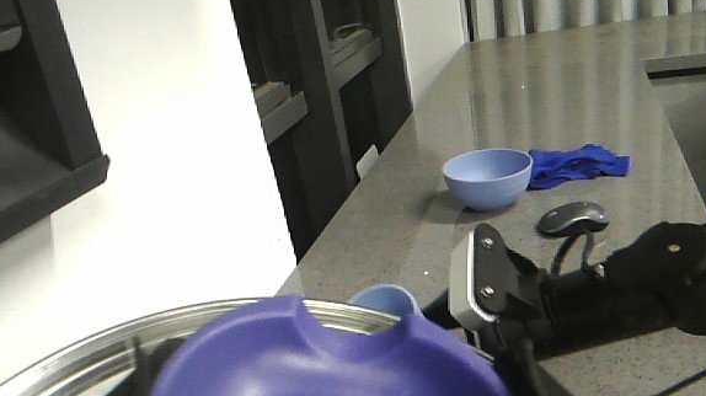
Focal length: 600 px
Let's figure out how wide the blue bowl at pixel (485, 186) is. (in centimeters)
13.0

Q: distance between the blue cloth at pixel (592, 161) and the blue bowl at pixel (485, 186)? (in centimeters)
23.2

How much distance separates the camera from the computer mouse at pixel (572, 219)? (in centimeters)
86.7

